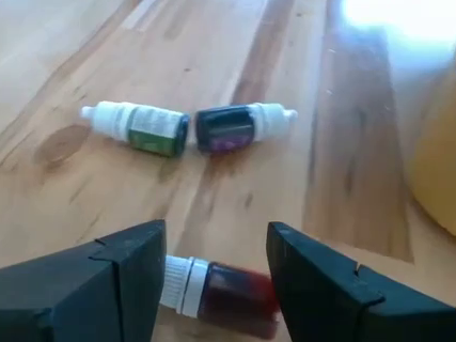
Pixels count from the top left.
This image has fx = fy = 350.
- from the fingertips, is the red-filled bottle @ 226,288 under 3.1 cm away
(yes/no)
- yes
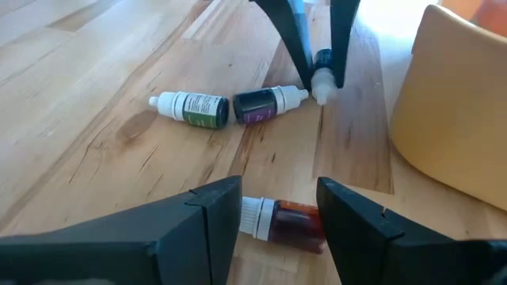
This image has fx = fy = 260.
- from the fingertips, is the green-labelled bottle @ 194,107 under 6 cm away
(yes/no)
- no
